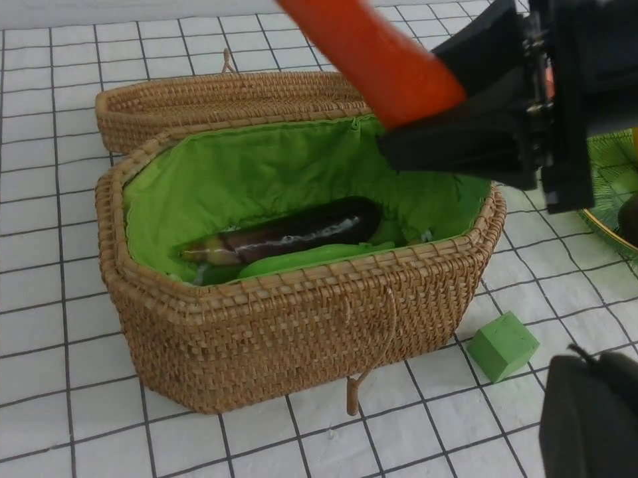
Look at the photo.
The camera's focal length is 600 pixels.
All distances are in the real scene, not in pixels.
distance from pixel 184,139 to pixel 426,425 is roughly 27.8 centimetres
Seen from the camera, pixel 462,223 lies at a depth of 43.5 centimetres.
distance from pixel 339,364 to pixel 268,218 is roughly 15.1 centimetres
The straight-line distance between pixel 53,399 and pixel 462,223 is 32.4 centimetres.
